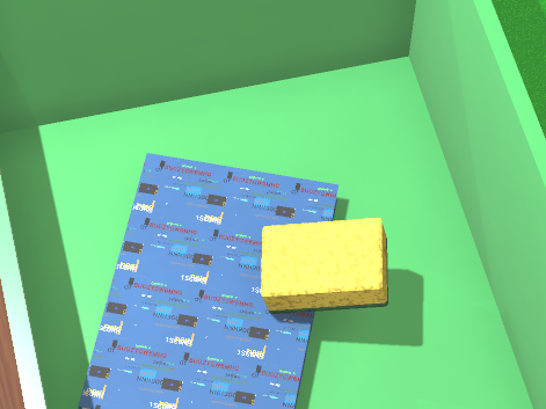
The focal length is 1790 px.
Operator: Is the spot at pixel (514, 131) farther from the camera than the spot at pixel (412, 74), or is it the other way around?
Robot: The spot at pixel (412, 74).
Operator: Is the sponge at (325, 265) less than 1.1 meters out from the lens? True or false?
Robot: False.
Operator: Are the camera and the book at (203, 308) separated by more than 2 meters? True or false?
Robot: False.
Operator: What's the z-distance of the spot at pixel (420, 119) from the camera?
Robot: 1.56 meters.
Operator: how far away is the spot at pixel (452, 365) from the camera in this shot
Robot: 1.43 meters.
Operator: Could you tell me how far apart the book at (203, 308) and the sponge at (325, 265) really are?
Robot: 0.11 meters.
